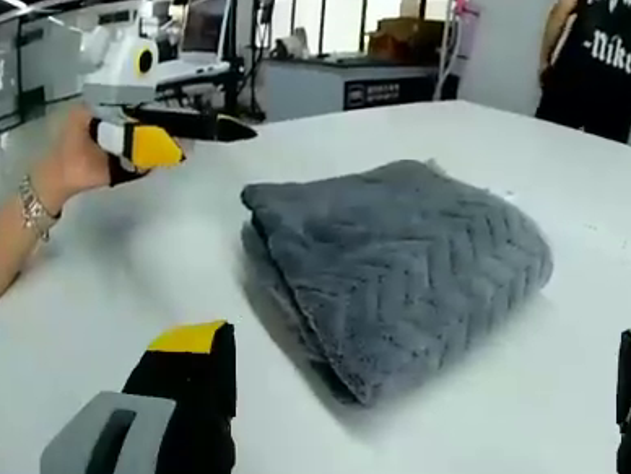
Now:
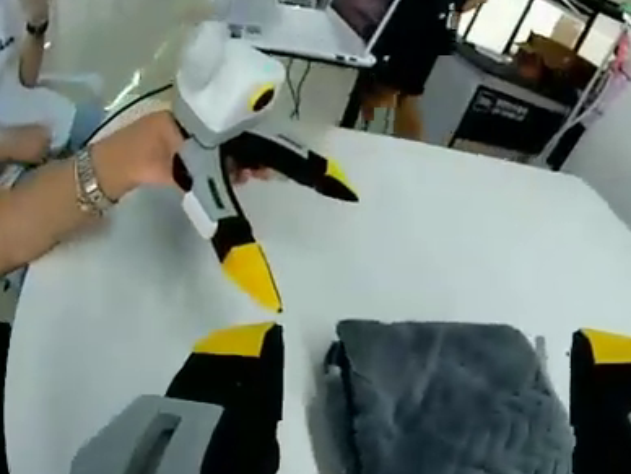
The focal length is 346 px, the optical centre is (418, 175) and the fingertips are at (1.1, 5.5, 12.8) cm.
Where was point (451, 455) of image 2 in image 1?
[369, 238]
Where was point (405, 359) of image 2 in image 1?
[308, 196]
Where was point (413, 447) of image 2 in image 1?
[332, 251]
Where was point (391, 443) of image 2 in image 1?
[307, 249]
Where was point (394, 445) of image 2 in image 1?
[310, 250]
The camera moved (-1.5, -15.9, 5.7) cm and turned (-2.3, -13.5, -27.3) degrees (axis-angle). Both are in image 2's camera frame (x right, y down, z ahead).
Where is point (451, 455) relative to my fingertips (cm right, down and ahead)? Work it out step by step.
Match in image 1: (369, 238)
Lens distortion: too large to triangulate
Depth ≈ 17.2 cm
Right of the camera ≈ 2.1 cm
Down from the camera ≈ 18.4 cm
From the fingertips = (right, down, depth) − fingertips = (2.1, 18.4, 17.2) − (1.1, 5.5, 12.8) = (1.0, 12.9, 4.4) cm
Would the fingertips close on that exact spot? no
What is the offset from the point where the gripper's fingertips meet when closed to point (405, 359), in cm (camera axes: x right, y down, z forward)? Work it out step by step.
Match in image 1: (308, 196)
Lens distortion: too large to triangulate
Depth ≈ 22.8 cm
Right of the camera ≈ -1.0 cm
Down from the camera ≈ 13.4 cm
From the fingertips = (right, down, depth) − fingertips = (-1.0, 13.4, 22.8) − (1.1, 5.5, 12.8) = (-2.1, 7.9, 10.0) cm
Would the fingertips close on that exact spot? no
